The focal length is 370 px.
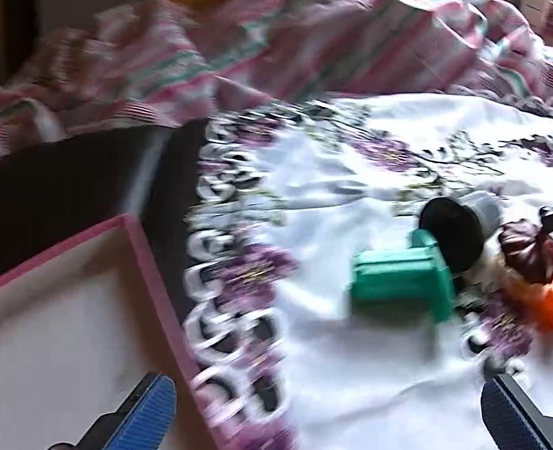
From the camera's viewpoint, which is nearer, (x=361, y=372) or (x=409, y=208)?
(x=361, y=372)

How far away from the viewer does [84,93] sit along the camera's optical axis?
1.828 ft

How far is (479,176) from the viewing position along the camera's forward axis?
1.097 feet

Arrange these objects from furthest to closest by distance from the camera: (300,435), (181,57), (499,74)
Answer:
(181,57)
(499,74)
(300,435)

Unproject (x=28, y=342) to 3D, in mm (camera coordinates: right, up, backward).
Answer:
(-192, -80, -225)

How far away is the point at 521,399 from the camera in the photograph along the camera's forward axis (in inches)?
2.91

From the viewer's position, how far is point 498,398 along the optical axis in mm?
83

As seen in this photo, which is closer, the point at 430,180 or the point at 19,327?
the point at 19,327

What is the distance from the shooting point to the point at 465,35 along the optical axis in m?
0.505

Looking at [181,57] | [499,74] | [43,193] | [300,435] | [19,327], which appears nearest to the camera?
[300,435]

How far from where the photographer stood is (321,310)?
238 mm

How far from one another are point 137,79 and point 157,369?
0.493 m

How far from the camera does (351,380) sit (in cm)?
20.2

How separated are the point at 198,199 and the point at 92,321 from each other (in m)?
0.137

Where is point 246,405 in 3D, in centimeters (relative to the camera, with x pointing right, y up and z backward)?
(-1.9, -10.1, -19.3)

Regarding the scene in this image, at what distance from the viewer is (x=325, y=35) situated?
1.817 feet

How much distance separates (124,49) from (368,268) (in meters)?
0.603

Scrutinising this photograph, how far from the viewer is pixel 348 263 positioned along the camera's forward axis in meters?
0.266

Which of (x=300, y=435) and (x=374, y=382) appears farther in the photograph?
(x=374, y=382)

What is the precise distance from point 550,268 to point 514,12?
53.0cm

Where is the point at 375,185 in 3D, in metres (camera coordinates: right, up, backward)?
(0.087, 0.036, -0.322)

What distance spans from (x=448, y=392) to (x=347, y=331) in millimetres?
76

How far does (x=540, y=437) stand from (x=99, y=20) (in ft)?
2.952
